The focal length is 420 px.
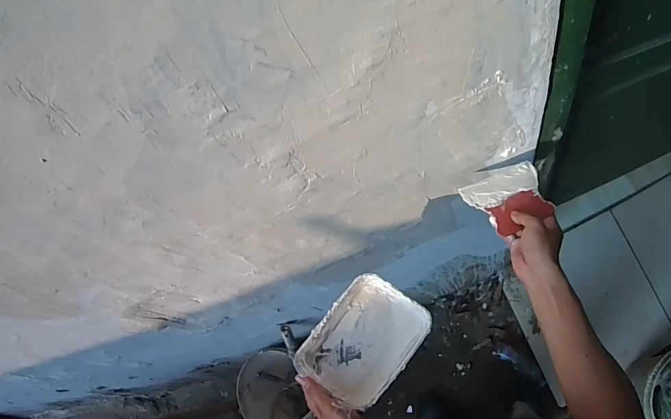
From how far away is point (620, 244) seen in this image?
1310mm

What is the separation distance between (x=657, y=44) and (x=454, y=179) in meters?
0.56

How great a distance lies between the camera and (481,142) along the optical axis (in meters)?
0.56

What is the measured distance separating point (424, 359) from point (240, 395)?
68.2cm

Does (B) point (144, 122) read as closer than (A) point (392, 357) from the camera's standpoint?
Yes

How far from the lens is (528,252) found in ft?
1.59

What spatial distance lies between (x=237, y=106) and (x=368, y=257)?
0.52 m

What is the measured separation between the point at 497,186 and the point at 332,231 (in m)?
0.27

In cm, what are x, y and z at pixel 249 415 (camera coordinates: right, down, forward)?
(-32.4, 68.8, 127.9)

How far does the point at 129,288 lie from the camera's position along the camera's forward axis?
0.65 m

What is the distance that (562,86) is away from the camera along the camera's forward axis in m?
0.51

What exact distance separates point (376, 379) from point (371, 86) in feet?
1.25

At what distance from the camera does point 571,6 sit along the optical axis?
36.8 centimetres

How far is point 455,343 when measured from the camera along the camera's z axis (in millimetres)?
1446

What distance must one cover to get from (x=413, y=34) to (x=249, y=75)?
0.15m

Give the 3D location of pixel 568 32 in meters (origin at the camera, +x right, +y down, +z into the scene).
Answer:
(0.271, -0.211, 0.409)

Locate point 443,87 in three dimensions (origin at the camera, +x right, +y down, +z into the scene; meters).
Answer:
(0.114, -0.131, 0.426)

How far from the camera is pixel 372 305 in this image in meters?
0.57

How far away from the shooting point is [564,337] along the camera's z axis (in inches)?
16.23

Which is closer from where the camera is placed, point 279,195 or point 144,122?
point 144,122
